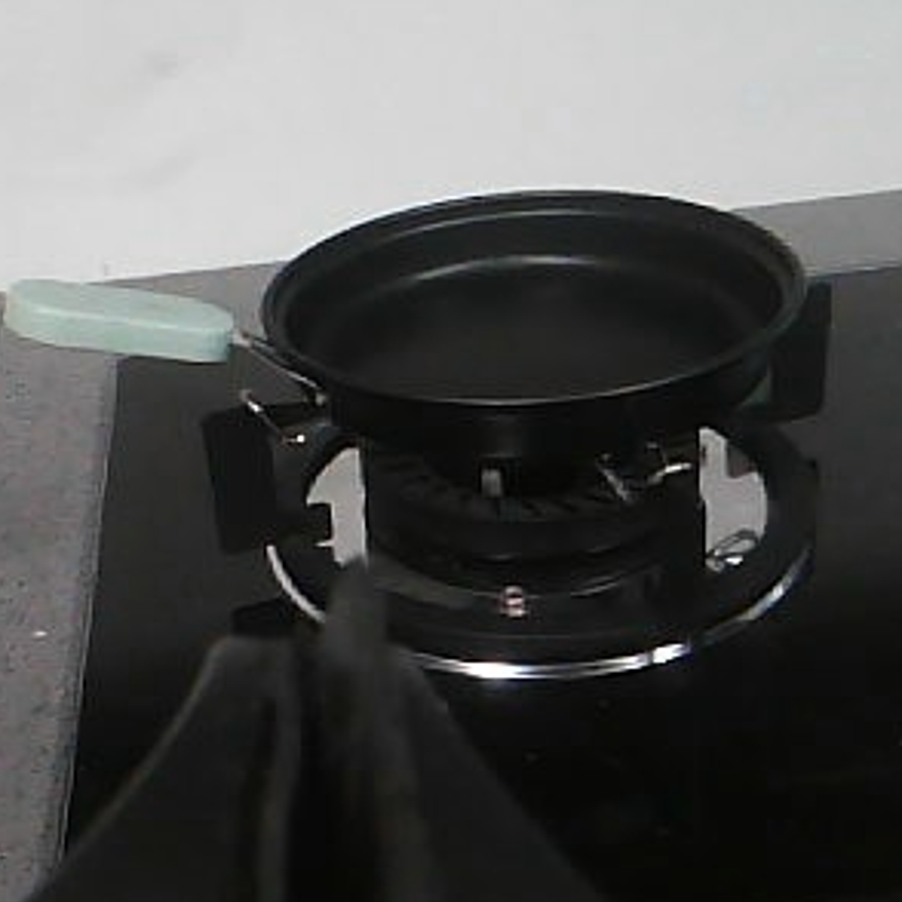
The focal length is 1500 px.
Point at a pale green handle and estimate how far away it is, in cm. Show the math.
Position in the image: (69, 314)
Endpoints: (4, 307), (233, 334)
Size in the image = √((233 - 4)² + (334 - 307)²) = 231 px
Real size ≈ 6.4 cm
Depth = focal length × real size / size in the image = 1500 × 6.4 / 231 = 41.6 cm
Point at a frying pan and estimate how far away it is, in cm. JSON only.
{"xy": [541, 323], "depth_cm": 50.7}
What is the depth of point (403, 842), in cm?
8.6
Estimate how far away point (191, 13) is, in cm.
69.3
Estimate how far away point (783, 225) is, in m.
0.73
